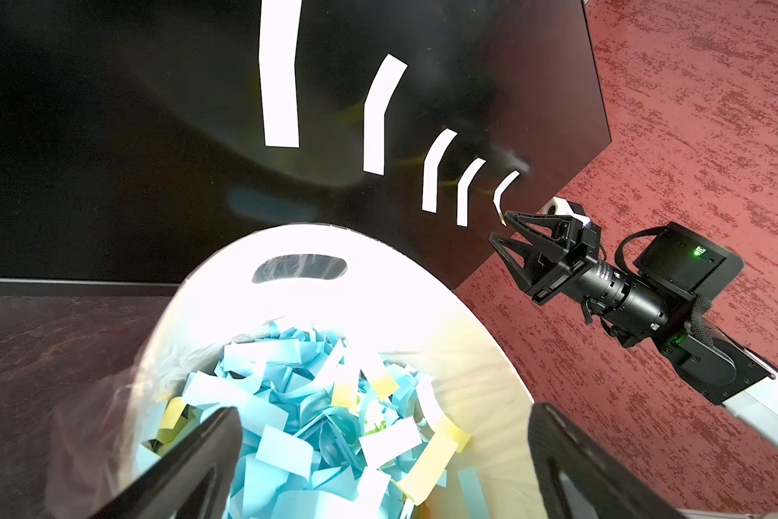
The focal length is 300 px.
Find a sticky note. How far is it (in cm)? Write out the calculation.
Pixel: (282, 450)
Endpoints: (260, 441), (310, 460)
Apparent size = sqrt((310 - 260)^2 + (460 - 441)^2) = 53 px
Actual size: about 3.3 cm
Depth = focal length * actual size / apparent size = 300 * 3.3 / 53 = 18.7 cm
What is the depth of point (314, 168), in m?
0.231
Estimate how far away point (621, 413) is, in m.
0.669
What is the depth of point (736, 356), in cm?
29.1
